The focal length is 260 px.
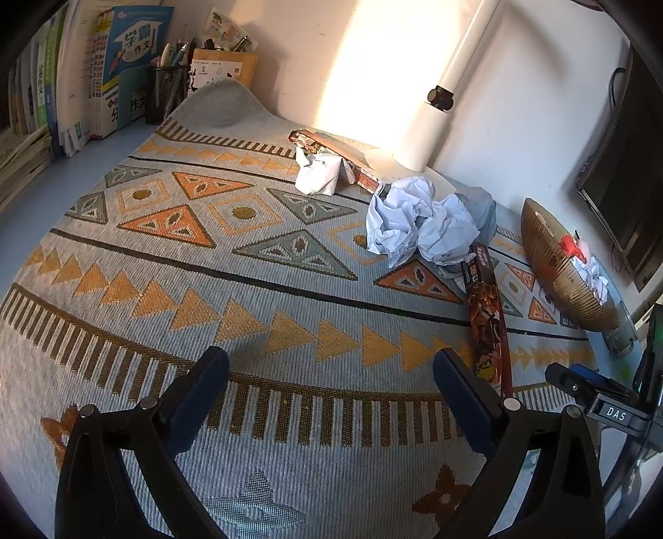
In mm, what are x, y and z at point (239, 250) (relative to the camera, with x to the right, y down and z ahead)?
(-58, -17, 158)

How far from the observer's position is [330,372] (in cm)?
12.4

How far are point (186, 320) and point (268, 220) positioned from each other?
0.10 m

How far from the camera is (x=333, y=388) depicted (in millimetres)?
119

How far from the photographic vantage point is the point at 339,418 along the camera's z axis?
0.359ft

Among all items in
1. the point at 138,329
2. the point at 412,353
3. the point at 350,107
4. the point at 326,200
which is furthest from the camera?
the point at 350,107

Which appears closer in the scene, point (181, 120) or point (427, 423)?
point (427, 423)

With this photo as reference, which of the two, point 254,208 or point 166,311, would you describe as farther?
point 254,208

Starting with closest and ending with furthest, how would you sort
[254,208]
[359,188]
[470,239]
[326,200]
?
[470,239], [254,208], [326,200], [359,188]

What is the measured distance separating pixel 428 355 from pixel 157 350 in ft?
0.51

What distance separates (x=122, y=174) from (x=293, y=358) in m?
0.24

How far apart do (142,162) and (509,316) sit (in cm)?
40.1

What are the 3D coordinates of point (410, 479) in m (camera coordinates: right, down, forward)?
(0.041, 0.102, 0.094)

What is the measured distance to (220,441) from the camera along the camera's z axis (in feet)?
0.28

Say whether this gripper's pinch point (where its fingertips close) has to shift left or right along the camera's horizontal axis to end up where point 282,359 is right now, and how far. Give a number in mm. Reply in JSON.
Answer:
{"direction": "left", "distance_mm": 23}

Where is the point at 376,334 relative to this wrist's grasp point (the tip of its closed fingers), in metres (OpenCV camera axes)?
(0.029, -0.001, 0.017)

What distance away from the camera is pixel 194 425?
0.223 feet

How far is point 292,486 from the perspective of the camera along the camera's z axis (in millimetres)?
82

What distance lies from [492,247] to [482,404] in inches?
11.23

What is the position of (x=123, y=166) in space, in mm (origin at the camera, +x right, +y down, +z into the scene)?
(-211, -114, 181)

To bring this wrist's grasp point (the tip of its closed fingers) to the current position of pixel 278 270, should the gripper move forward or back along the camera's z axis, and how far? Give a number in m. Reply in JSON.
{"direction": "forward", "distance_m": 0.027}

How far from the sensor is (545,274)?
0.24m

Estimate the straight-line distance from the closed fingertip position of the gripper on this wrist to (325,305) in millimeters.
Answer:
27

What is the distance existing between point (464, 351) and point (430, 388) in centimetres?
4.6

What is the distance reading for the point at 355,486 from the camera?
0.09 metres

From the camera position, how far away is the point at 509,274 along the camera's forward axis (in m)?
0.26

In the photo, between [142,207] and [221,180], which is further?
[221,180]
